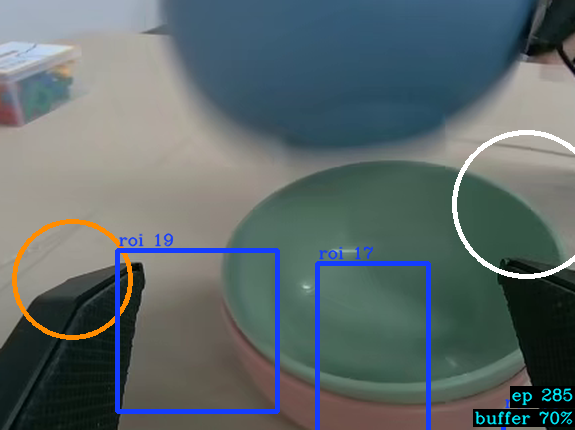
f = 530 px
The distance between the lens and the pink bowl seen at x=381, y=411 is 7 inches.
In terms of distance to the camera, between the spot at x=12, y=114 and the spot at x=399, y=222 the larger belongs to the spot at x=12, y=114.
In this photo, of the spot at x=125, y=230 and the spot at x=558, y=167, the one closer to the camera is the spot at x=125, y=230.
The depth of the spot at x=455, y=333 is 10 inches.
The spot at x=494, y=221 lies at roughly 9 inches from the camera.
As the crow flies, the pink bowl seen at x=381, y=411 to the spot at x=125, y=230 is 10 inches.
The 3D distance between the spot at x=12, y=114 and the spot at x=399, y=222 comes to 18 inches.
